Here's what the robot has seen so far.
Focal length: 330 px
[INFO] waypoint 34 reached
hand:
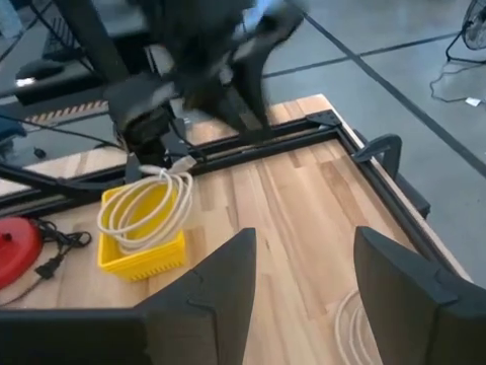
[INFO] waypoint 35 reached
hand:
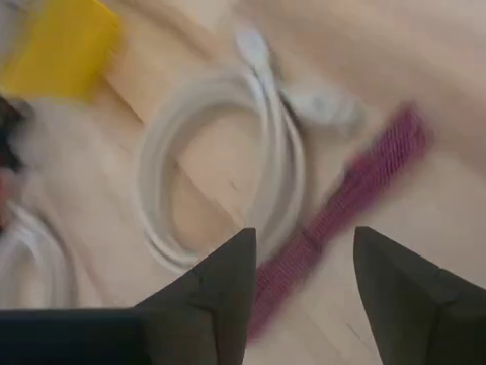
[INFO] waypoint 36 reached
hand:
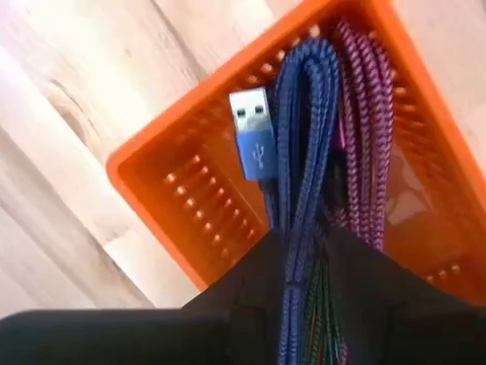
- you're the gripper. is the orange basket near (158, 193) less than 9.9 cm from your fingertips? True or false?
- true
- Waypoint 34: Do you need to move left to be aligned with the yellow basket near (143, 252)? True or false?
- true
